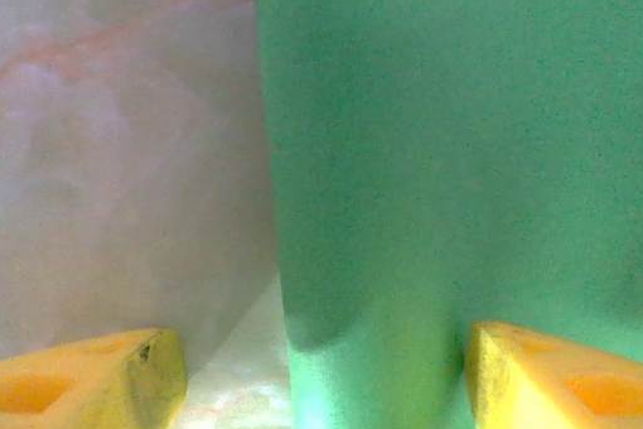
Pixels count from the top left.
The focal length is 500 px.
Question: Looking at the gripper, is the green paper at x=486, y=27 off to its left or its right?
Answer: right

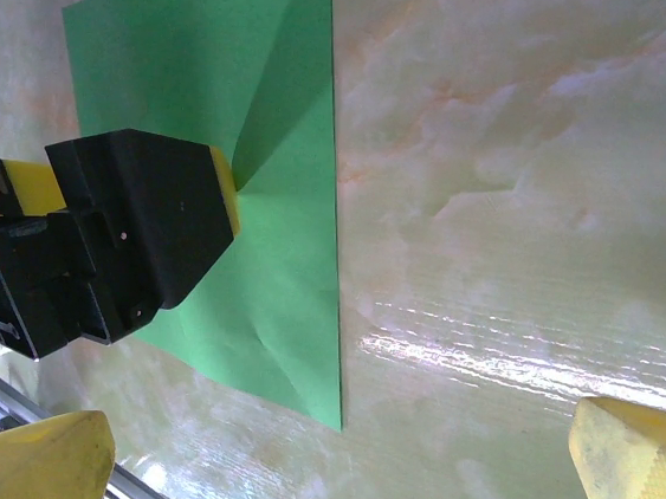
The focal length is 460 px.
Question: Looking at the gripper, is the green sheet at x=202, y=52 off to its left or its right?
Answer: left

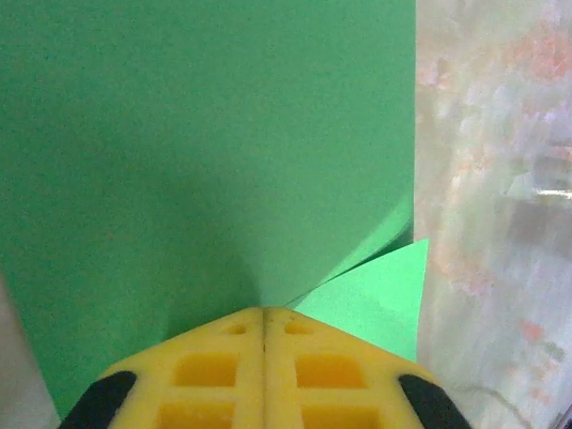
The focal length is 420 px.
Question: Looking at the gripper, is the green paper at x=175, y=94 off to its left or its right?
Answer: left

